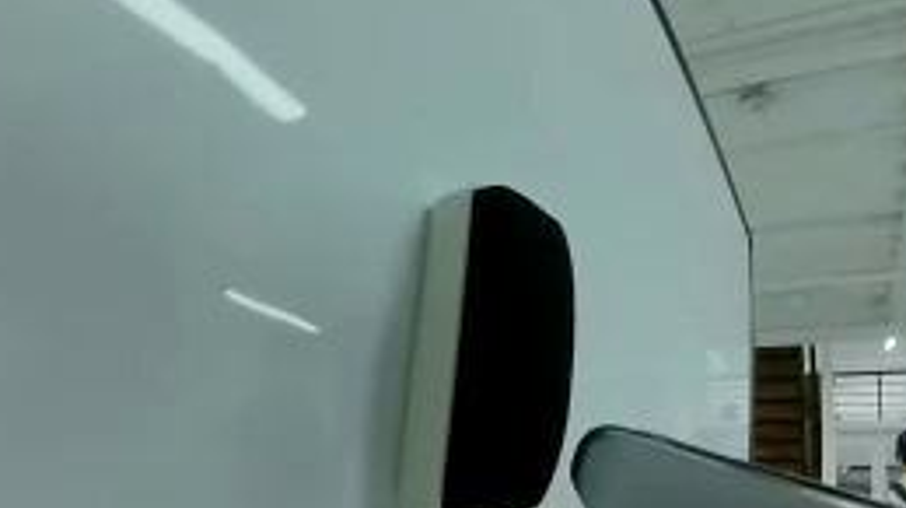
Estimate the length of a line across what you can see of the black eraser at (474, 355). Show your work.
Real span ≈ 5.9 cm
Edge pixels: (409, 349), (573, 366)
Apparent span = √((573 − 409)² + (366 − 349)²) = 165 px
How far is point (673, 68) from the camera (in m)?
0.56
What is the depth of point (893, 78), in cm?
180.6
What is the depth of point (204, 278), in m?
0.12
